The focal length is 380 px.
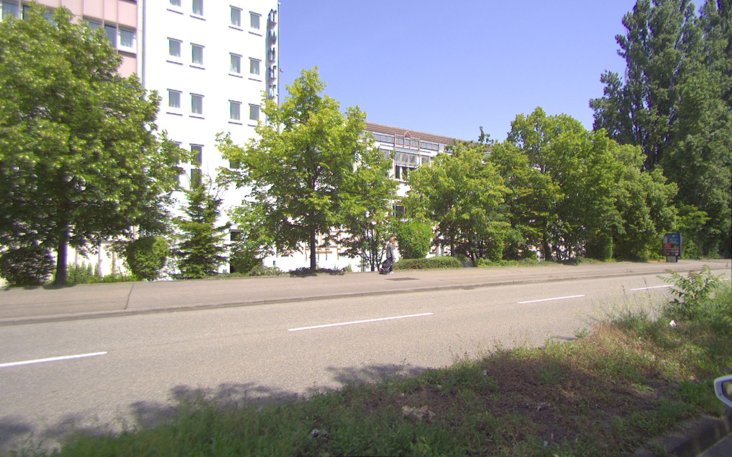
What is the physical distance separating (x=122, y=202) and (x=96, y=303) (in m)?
4.20

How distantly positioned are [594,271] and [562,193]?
11.0m

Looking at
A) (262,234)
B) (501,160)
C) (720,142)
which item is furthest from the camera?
(720,142)

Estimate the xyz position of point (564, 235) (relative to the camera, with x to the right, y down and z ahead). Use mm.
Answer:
(13840, 271, 26579)

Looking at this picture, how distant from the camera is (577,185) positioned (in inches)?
978

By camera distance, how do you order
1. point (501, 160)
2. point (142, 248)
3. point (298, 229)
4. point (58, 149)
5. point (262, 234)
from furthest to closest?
point (501, 160) → point (298, 229) → point (262, 234) → point (142, 248) → point (58, 149)

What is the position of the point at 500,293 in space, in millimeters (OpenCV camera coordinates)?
(3885, 1784, 11123)

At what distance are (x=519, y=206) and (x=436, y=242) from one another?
6.04 meters

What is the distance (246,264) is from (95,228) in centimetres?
530

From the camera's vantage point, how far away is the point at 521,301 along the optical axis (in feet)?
31.5

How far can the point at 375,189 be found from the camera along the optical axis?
17332mm

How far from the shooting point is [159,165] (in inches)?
492

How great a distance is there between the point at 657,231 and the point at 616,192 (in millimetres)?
6819

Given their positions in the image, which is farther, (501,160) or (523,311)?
(501,160)

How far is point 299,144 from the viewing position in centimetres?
1466

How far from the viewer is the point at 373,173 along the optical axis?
17712 millimetres

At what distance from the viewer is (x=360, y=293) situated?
11.5 m

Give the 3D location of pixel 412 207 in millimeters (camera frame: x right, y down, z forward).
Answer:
(2677, -1407, 22936)

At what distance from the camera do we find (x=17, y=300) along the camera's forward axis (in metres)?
9.11

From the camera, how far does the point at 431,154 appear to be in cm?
2636

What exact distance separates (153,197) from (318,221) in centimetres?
616

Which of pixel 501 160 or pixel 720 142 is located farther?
pixel 720 142

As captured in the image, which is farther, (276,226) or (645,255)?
(645,255)
